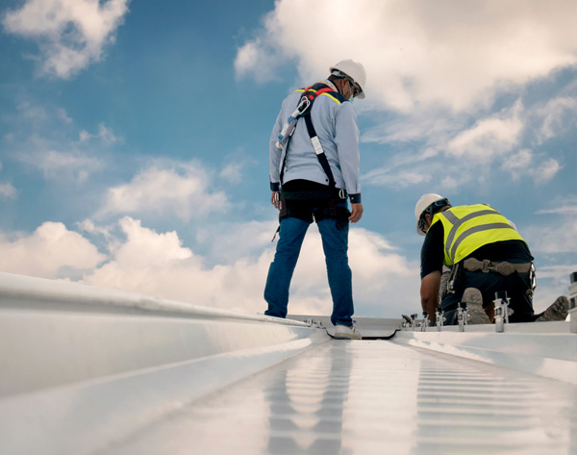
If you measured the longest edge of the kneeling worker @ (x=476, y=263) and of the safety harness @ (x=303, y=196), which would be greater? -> The kneeling worker.
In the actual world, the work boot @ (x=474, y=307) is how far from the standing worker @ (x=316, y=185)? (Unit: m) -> 1.13 m.
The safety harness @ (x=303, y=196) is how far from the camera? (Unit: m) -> 4.44 m.
